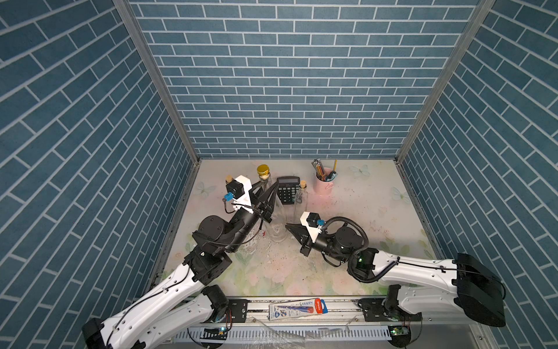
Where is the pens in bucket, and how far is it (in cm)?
(316, 163), 97.0 cm
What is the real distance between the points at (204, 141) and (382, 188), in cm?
99.0
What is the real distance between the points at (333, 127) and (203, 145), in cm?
72.1
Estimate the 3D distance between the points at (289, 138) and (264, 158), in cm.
20.7
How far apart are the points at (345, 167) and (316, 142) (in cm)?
21.8
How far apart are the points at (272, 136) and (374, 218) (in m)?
0.658
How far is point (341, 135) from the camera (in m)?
1.146
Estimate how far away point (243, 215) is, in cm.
52.6
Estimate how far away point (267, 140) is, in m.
1.173
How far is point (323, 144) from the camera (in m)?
1.201
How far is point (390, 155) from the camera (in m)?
1.271
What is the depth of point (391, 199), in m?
1.069
